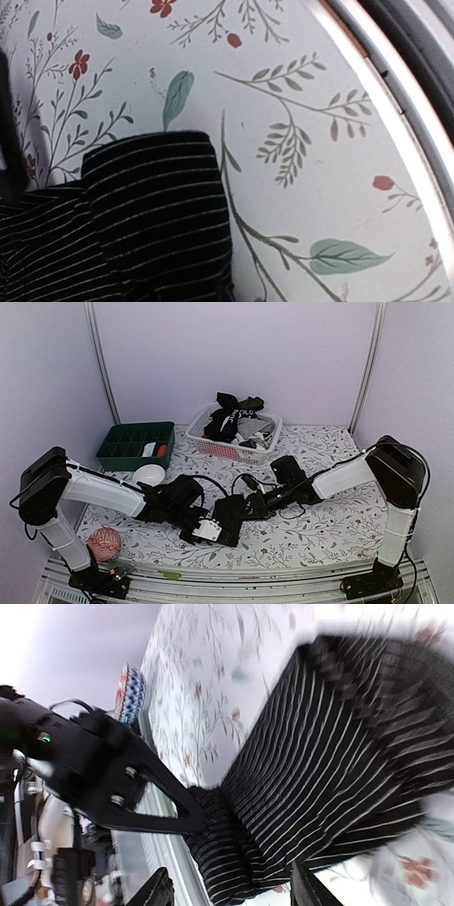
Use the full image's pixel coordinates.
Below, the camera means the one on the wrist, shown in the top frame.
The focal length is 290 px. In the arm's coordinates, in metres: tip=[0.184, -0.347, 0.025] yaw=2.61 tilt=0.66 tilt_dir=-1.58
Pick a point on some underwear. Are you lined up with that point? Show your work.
Underwear: pixel (149, 209)
Where the gripper would land if it went straight down: (189, 298)
Error right in the picture ≈ -0.012 m
Error up in the picture ≈ 0.034 m
Picture right, in the arm's axes = (cos(yaw), sin(yaw)) = (cos(2.61), sin(2.61)) = (-0.862, 0.507)
Picture up, in the arm's axes = (-sin(yaw), cos(yaw)) = (-0.507, -0.862)
Move = error right × picture right + error up × picture up = -0.012 × (-0.862, 0.507) + 0.034 × (-0.507, -0.862) = (-0.007, -0.035) m
New position = tip + move = (0.184, -0.347) + (-0.007, -0.035) = (0.177, -0.382) m
Length of the move = √((-0.007)² + (-0.035)²) = 0.036 m
Lined up (within 0.02 m)? 0.036 ≥ 0.02, so no
